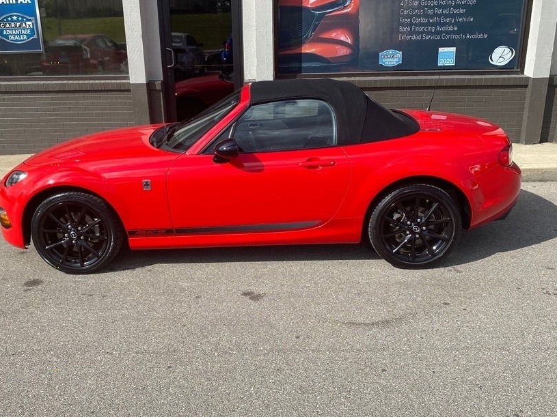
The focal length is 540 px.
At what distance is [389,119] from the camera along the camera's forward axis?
4.57 m

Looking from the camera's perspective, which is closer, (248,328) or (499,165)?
(248,328)

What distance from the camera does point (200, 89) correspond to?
836 cm

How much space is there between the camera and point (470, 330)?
3.53 m

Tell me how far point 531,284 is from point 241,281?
220 cm

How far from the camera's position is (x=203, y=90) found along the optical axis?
27.5ft

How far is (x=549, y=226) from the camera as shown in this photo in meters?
5.26

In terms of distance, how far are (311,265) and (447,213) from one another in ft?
3.85

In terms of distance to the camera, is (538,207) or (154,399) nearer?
(154,399)

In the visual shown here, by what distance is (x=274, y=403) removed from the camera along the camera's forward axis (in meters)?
2.88

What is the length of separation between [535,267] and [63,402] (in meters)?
3.62

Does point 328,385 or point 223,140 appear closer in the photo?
point 328,385

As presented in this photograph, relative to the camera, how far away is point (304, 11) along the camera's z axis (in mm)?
8036

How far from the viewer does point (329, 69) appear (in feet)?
27.1

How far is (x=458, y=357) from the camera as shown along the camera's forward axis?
325cm

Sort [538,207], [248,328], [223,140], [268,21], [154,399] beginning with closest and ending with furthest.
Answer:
[154,399] → [248,328] → [223,140] → [538,207] → [268,21]

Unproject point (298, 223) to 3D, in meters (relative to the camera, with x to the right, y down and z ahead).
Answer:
(0.16, 0.12, 4.37)

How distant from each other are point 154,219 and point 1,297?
4.21 feet

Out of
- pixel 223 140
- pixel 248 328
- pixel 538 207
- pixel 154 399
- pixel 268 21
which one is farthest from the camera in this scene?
pixel 268 21

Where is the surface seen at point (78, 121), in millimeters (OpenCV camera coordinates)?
(-3061, -1337, 8127)

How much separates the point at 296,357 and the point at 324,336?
294 millimetres

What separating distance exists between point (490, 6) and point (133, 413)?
25.3ft

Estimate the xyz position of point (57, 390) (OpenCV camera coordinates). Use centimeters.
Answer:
(-123, 101, 301)
